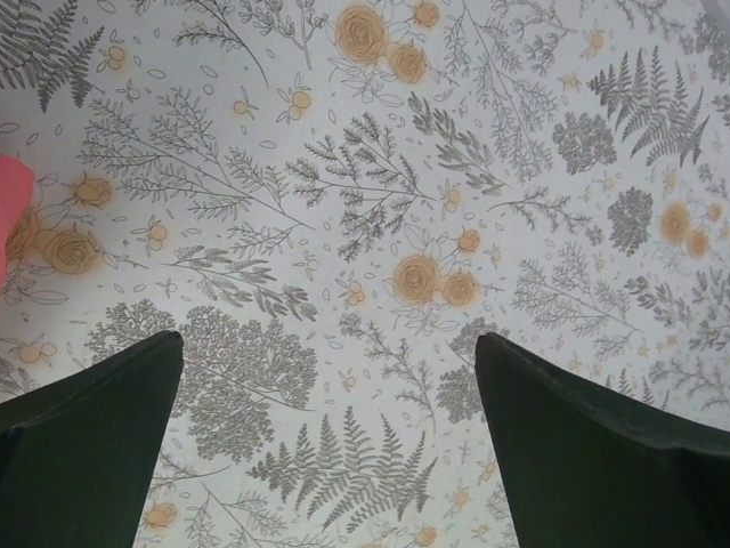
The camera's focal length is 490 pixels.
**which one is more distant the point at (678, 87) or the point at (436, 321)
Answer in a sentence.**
The farther one is the point at (678, 87).

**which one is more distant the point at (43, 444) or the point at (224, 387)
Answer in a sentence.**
The farther one is the point at (224, 387).

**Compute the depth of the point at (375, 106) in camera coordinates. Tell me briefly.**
Somewhere near 357 mm.

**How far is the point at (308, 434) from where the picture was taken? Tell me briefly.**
Depth: 363 mm.

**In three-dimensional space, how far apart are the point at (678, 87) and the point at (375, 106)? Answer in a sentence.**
I'd say 314 mm.

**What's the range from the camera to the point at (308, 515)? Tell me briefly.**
Roughly 370 mm from the viewpoint.

